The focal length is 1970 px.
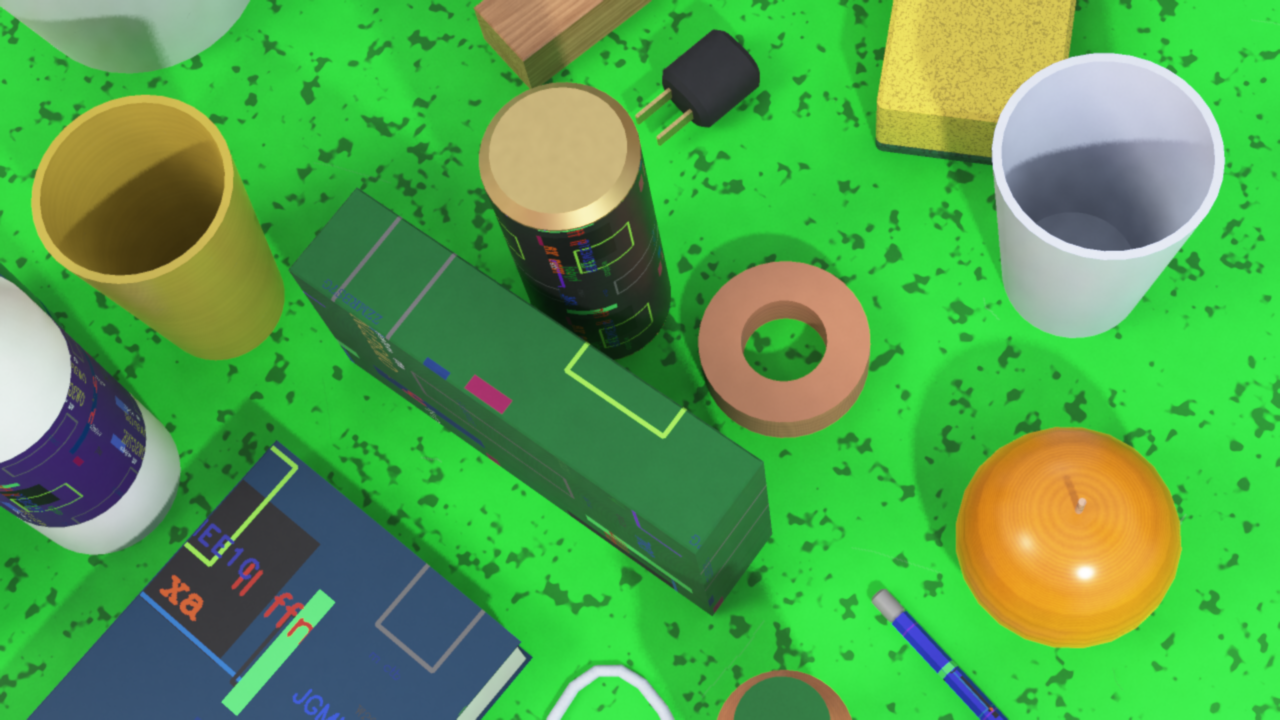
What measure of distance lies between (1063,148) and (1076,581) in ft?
0.535

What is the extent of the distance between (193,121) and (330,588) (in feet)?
0.563

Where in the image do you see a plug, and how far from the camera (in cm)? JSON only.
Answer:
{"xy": [705, 82], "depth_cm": 76.2}

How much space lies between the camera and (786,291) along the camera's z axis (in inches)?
28.92

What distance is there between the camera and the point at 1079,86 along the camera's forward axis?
67.4 cm

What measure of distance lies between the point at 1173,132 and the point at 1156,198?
0.038 meters

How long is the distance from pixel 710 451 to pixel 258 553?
0.180 metres

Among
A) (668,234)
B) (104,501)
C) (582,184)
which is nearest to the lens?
(582,184)

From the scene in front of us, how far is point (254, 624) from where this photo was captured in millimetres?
700

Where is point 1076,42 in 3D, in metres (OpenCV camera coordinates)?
(0.173, -0.126, 0.779)

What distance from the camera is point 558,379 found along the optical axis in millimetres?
651

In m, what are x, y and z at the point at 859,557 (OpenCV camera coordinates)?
(0.080, 0.072, 0.717)

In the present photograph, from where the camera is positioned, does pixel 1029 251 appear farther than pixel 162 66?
No

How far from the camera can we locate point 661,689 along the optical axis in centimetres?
70.8

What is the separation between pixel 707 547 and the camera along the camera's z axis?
2.091ft

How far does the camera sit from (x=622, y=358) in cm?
75.2

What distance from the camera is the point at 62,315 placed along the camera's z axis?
780 mm

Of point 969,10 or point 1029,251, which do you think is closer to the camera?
point 1029,251
